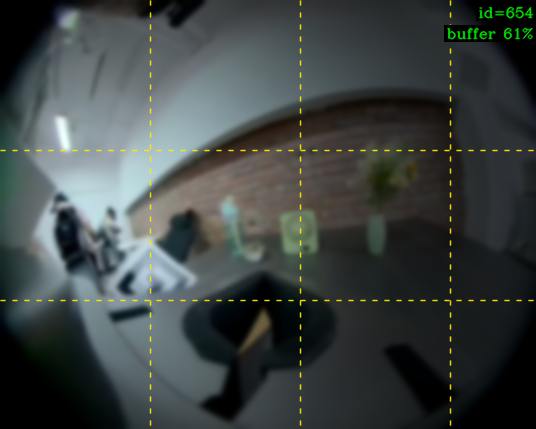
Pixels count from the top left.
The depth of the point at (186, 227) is 36.1in.
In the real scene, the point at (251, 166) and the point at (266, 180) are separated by 5.8in, point to point.
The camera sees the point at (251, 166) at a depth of 30.9in.
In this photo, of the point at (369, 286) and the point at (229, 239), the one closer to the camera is the point at (369, 286).
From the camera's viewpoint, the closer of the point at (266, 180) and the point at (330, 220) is the point at (330, 220).
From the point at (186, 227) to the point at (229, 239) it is 23.4in.
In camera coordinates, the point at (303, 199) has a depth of 27.4in.
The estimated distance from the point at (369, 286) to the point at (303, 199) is 21.1in.
